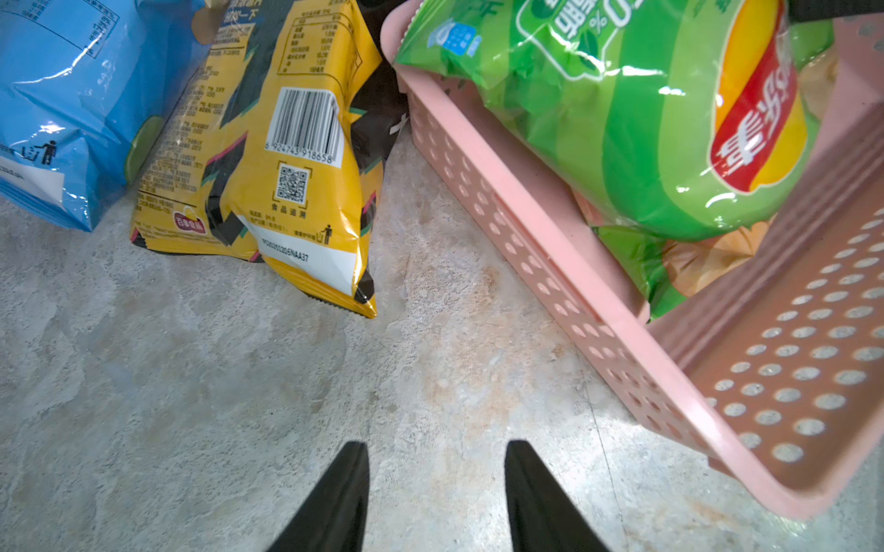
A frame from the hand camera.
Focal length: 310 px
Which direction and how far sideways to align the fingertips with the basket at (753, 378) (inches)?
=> Something like 7 in right.
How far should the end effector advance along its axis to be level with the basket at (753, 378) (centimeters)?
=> 7 cm forward.
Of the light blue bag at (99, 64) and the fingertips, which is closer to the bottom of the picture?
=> The fingertips are nearer the bottom of the picture than the light blue bag at (99, 64).
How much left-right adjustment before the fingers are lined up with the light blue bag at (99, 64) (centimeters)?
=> Just about 17 cm left.
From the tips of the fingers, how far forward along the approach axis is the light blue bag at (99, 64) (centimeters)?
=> 13 cm more.
